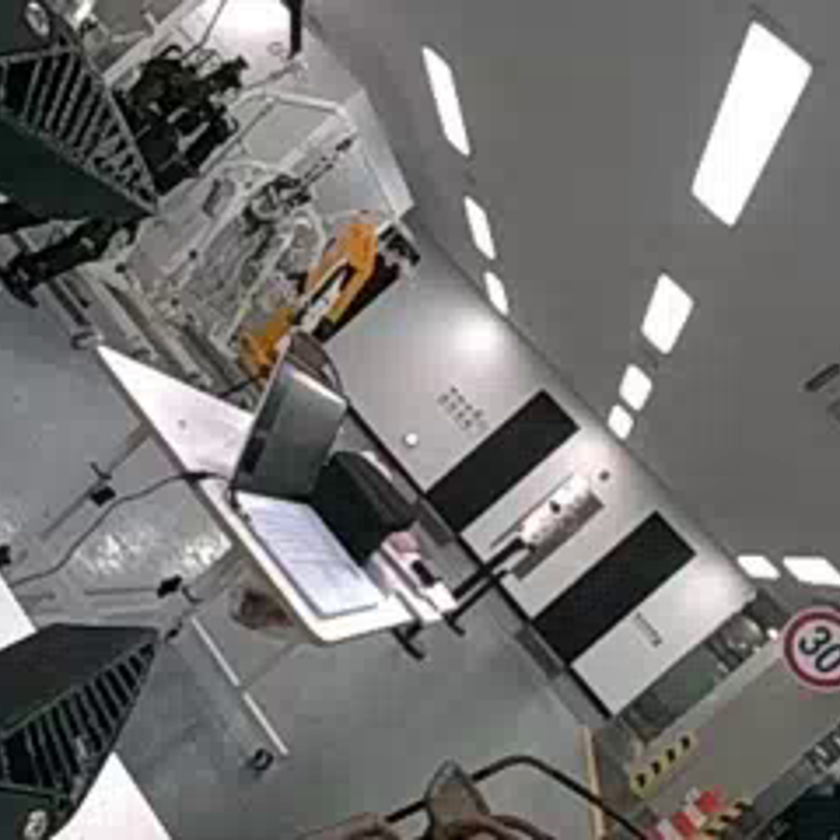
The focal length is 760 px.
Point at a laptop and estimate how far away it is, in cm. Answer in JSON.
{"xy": [302, 411], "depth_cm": 131.8}
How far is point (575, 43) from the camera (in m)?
3.705
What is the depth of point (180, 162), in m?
3.216
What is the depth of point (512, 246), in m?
7.088
